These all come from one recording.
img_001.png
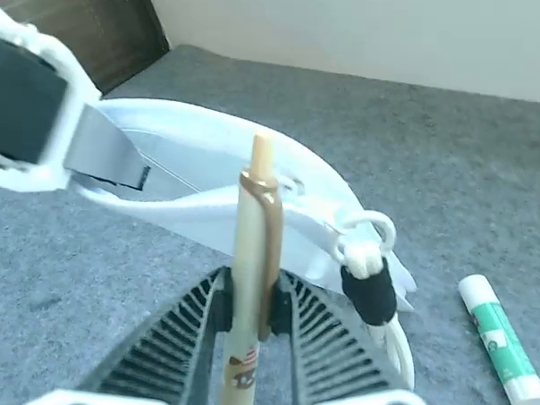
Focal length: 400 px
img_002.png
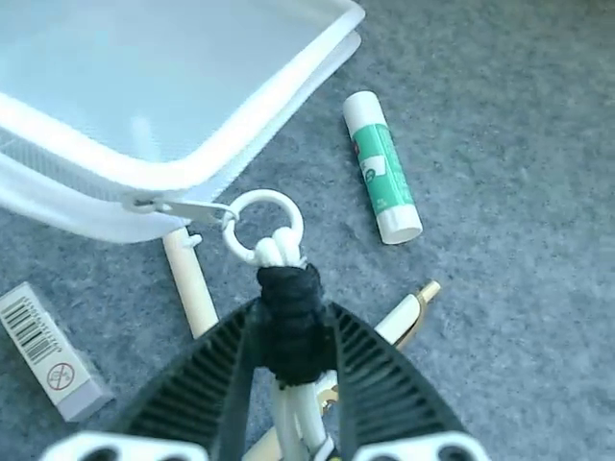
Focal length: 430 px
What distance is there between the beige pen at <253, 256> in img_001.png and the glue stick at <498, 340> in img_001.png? Straight line: 0.203 m.
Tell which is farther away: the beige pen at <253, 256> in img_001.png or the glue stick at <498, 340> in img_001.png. I think the glue stick.
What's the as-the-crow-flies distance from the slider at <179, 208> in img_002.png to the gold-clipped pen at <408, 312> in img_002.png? My estimate is 0.117 m.
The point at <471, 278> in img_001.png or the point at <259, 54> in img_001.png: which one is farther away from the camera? Looks like the point at <259, 54> in img_001.png.
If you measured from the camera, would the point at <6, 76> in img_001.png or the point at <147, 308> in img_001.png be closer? The nearer one is the point at <6, 76> in img_001.png.
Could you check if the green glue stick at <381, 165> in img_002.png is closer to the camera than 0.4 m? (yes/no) Yes
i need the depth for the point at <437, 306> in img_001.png About 0.289 m from the camera.
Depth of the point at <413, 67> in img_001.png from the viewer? It's 0.488 m away.
